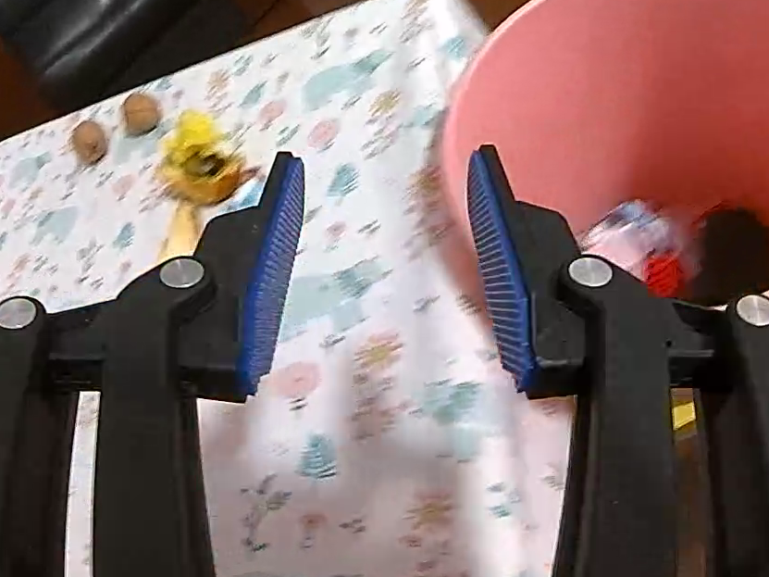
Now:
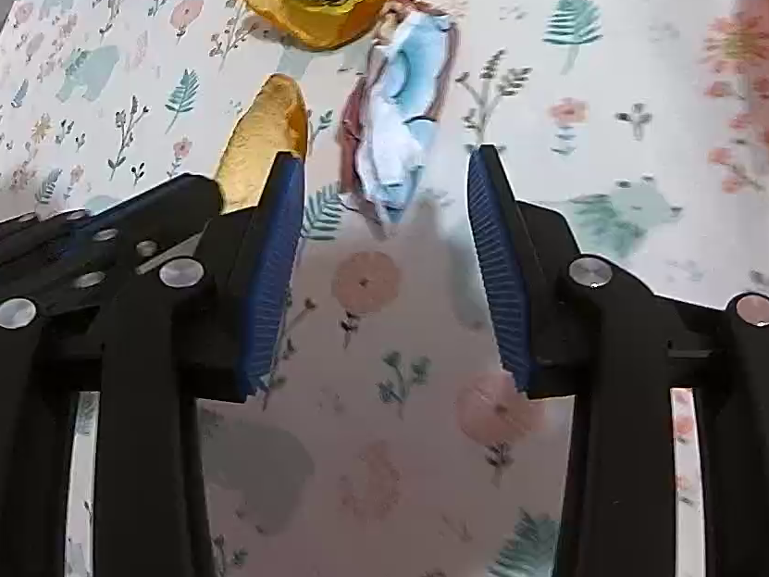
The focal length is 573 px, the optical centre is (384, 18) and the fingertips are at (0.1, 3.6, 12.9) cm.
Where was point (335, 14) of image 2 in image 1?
[211, 183]
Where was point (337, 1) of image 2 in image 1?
[212, 175]
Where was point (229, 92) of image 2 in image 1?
[155, 233]
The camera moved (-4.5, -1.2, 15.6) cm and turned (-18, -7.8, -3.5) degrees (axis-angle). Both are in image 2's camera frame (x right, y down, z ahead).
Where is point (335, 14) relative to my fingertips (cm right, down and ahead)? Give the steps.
Match in image 1: (211, 183)
Lens distortion: too large to triangulate
Depth ~ 21.4 cm
Right of the camera = (x - centre x) * depth / focal length = (335 - 384) * 21.4 / 573 = -1.8 cm
Down from the camera = (y - centre y) * depth / focal length = (14 - 18) * 21.4 / 573 = -0.1 cm
Offset = (right, down, depth) - fingertips = (-1.8, -0.1, 21.4) - (0.1, 3.6, 12.9) = (-1.9, -3.7, 8.5) cm
Is that point where the fingertips would close? no
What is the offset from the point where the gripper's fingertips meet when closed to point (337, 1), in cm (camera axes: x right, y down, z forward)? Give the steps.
Match in image 1: (212, 175)
Lens distortion: too large to triangulate
Depth ~ 21.0 cm
Right of the camera = (x - centre x) * depth / focal length = (337 - 384) * 21.0 / 573 = -1.7 cm
Down from the camera = (y - centre y) * depth / focal length = (1 - 18) * 21.0 / 573 = -0.6 cm
Offset = (right, down, depth) - fingertips = (-1.7, -0.6, 21.0) - (0.1, 3.6, 12.9) = (-1.8, -4.2, 8.1) cm
Is that point where the fingertips would close? no
